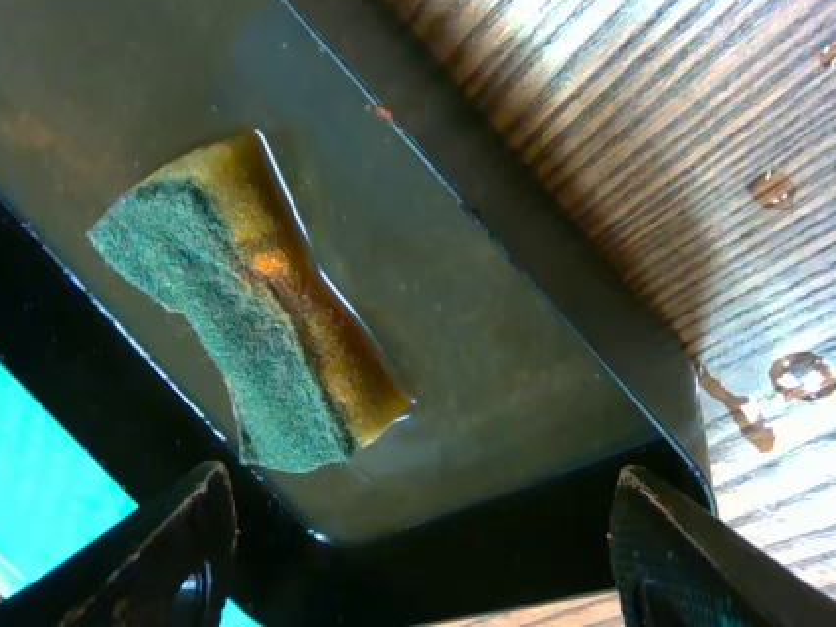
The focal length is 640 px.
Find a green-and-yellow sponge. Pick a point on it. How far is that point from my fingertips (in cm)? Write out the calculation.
Where the fingertips would meet: at (417, 504), depth ~ 9.5 cm
Green-and-yellow sponge: at (257, 291), depth ~ 16.6 cm
Ahead = object depth - fingertip depth = 16.6 - 9.5 = 7.1 cm
Right of the fingertips ~ -4.2 cm
Down from the fingertips ~ -2.9 cm
Distance = sqrt(ahead**2 + right**2 + down**2) = sqrt(7.1**2 + (-4.2)**2 + (-2.9)**2) = 8.7 cm
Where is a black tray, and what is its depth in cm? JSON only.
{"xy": [564, 281], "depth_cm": 12.7}
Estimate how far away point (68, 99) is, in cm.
20.0
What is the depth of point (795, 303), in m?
0.136
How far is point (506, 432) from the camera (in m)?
0.186
